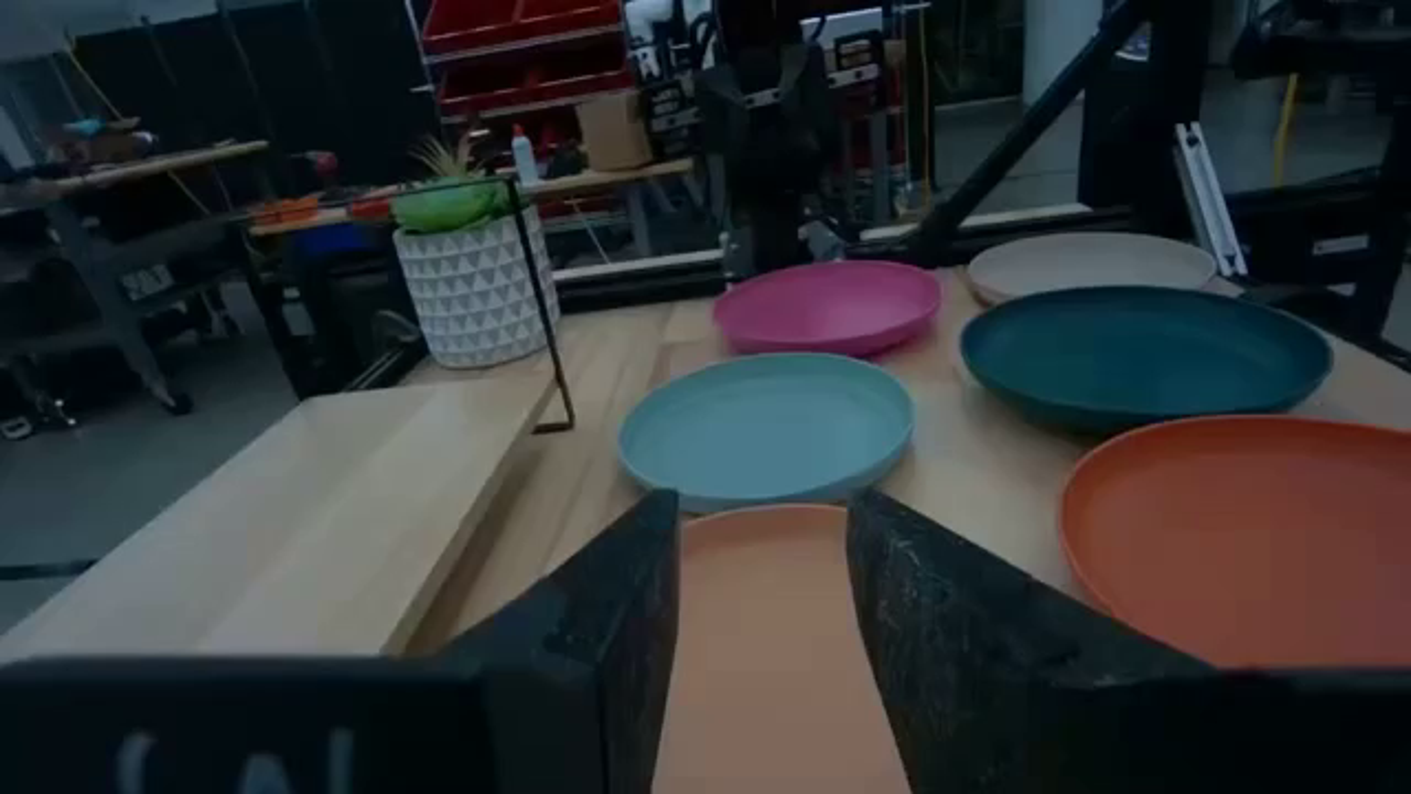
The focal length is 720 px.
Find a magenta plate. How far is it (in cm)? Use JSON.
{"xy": [830, 307], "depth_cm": 61.6}
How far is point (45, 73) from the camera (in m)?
3.80
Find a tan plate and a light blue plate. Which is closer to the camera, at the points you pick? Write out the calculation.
Tan plate: at (1050, 263), depth: about 61.6 cm
Light blue plate: at (777, 428), depth: about 45.8 cm
Depths: 45.8 < 61.6
Closer to the camera: light blue plate
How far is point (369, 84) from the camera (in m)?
3.74
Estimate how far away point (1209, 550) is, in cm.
29.6
